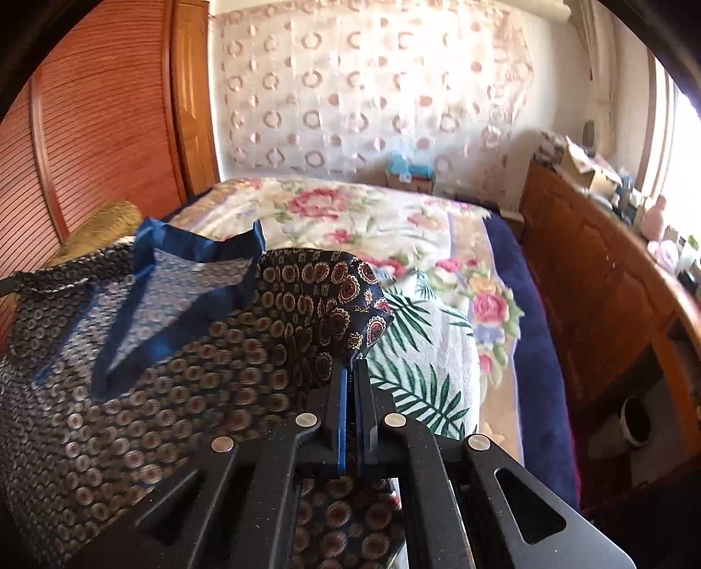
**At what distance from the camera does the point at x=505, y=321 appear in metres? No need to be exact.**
0.60 metres.

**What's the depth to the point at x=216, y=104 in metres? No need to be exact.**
1.56 metres.

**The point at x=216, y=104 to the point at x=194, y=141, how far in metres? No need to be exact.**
0.36 metres.

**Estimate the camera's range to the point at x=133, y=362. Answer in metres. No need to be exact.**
0.19 metres.

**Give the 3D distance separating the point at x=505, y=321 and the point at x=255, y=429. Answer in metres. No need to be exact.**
0.64 metres.

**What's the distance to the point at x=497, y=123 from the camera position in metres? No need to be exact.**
1.28 metres.

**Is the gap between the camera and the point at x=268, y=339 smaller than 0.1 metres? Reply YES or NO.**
NO.

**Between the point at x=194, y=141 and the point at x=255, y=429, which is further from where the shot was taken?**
The point at x=194, y=141.

